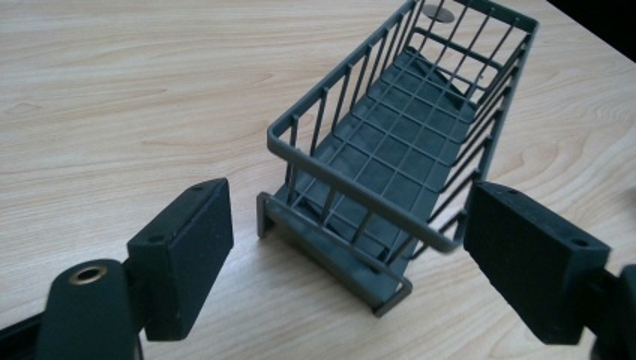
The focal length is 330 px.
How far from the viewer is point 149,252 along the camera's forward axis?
6.3 centimetres

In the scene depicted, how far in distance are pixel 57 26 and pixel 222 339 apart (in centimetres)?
33.6

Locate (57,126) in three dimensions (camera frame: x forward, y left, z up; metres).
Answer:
(0.246, 0.199, 0.041)

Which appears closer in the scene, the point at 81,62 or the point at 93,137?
the point at 93,137

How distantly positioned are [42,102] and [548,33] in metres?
0.624

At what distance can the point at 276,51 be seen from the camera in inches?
13.58

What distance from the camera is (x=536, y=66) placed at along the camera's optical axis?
41.7cm

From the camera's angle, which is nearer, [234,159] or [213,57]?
[234,159]

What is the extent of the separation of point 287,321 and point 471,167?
0.648 feet

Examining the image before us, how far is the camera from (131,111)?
26.7 centimetres

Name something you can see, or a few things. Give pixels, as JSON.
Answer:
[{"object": "wire basket", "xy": [405, 150]}]

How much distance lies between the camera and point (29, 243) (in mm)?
194

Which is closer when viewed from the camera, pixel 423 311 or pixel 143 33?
pixel 423 311

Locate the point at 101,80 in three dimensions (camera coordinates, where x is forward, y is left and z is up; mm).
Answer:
(281, 189, 87)

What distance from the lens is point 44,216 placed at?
205 millimetres

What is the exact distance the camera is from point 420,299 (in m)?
0.217

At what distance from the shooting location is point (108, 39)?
31.3cm

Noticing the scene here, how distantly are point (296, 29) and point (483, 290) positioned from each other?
325 millimetres
